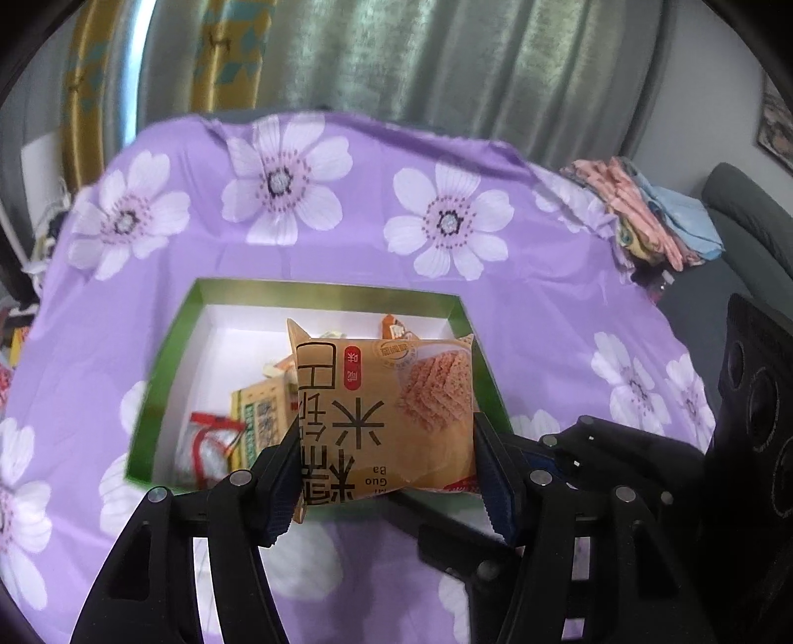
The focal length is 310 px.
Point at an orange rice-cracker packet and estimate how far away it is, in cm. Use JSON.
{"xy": [372, 428], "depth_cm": 9.4}
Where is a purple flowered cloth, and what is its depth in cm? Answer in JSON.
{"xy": [307, 197], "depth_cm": 44.3}
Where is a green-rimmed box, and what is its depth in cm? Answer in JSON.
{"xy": [227, 332], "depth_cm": 29.6}
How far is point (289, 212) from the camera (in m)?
0.447
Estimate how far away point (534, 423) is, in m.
0.299
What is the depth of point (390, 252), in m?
0.487
